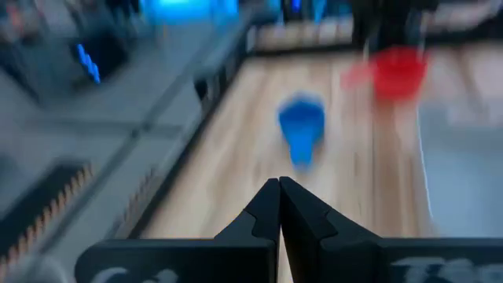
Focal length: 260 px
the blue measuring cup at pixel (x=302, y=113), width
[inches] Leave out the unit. 2.8
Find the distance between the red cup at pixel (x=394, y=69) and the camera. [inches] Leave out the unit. 18.7
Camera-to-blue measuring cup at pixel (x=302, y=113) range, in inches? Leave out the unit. 18.3
